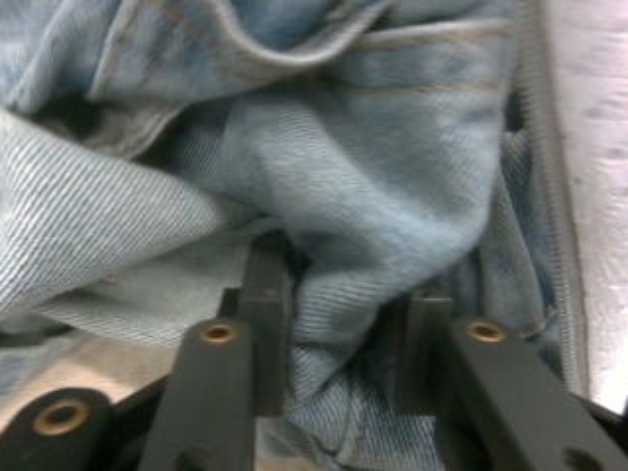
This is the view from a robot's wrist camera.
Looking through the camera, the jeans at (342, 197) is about 77 millimetres away.
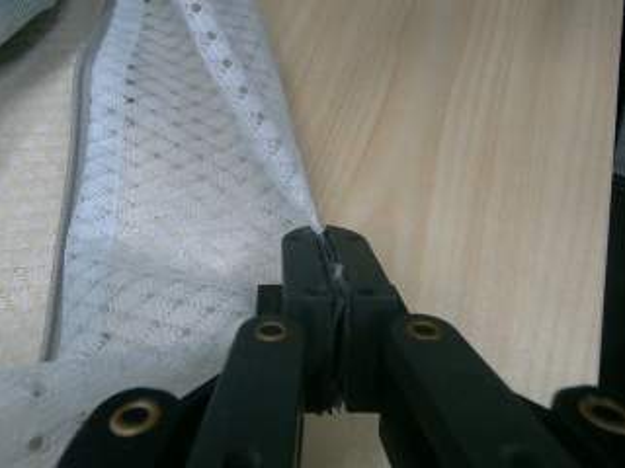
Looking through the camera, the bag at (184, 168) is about 106 millimetres away.
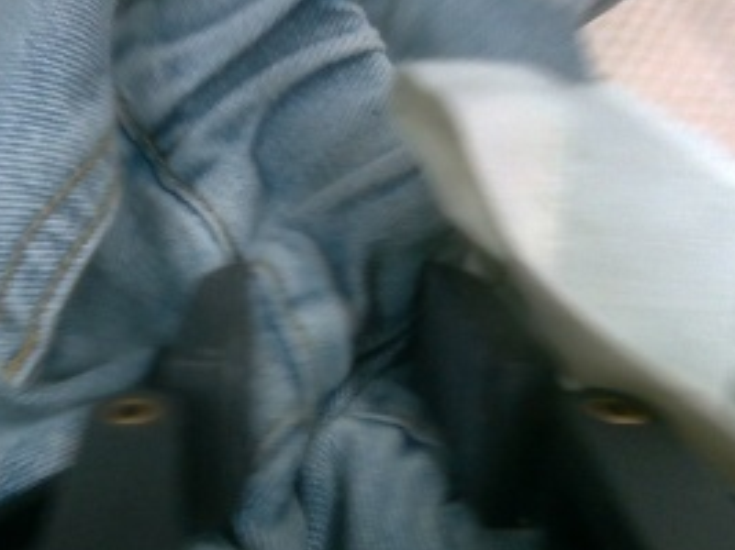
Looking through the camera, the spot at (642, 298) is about 79 millimetres away.
